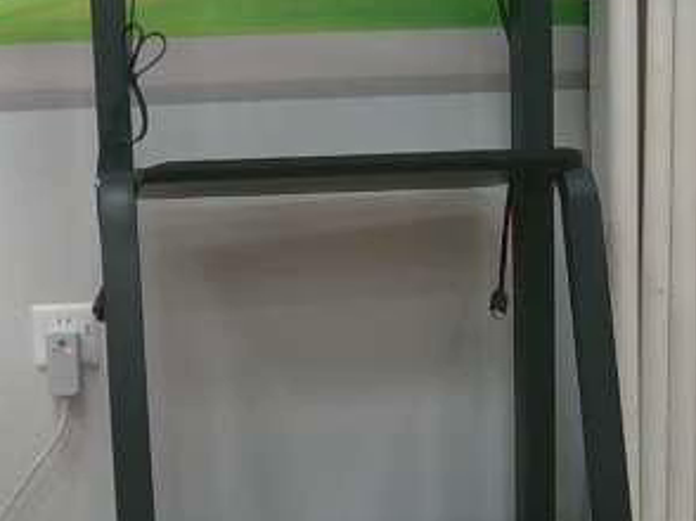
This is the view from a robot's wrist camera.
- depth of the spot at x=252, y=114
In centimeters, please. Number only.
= 126.9
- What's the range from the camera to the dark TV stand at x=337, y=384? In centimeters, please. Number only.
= 129.6
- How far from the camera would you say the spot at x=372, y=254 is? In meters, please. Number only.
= 1.302
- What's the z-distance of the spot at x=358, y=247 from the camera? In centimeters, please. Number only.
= 129.8
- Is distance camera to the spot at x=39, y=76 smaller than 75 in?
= yes
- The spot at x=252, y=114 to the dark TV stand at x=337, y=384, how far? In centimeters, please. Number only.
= 38.6
